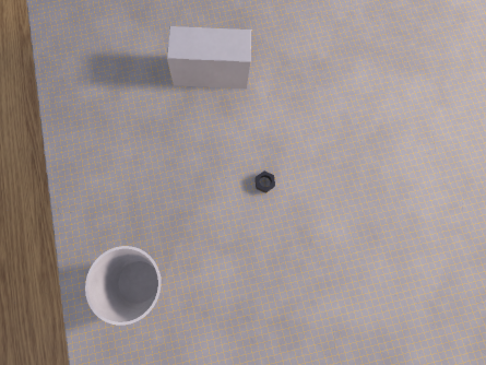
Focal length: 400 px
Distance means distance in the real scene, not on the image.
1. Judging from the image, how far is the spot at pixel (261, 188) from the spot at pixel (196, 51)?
20.3 cm
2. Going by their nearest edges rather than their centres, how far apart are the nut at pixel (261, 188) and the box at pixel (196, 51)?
13.1 cm
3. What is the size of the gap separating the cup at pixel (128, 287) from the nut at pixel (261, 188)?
16.8 cm
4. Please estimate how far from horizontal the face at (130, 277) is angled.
0°
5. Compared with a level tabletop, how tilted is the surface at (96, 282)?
82°
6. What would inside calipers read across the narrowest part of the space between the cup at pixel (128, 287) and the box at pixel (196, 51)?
24.4 cm
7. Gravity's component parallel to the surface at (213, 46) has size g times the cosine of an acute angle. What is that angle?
90°
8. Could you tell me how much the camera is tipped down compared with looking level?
78°
